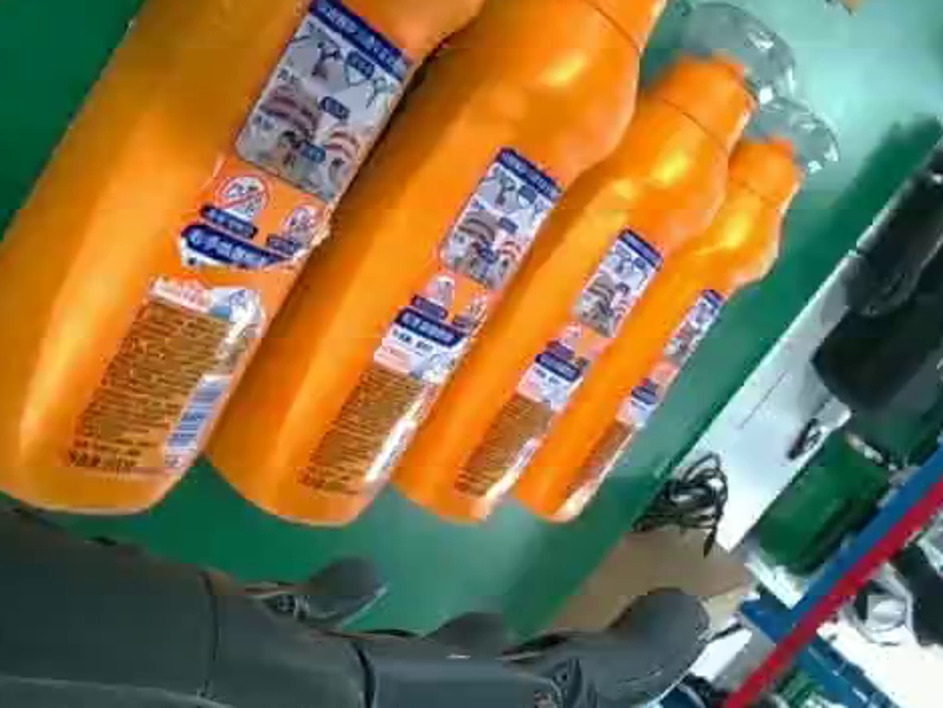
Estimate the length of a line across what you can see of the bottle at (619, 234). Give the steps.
Actual span ≈ 28.9 cm
Opposite edges: (428, 509), (765, 26)
Apparent span = √((765 − 428)² + (509 − 26)²) = 589 px
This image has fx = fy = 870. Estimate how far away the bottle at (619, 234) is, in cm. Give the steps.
Depth = focal length × actual span / apparent span = 870 × 28.9 / 589 = 42.7 cm
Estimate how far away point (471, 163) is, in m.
0.325
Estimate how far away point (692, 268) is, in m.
0.503
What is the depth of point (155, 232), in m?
0.243
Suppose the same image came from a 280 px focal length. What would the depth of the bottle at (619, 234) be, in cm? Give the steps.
Depth = focal length × actual span / apparent span = 280 × 28.9 / 589 = 13.7 cm
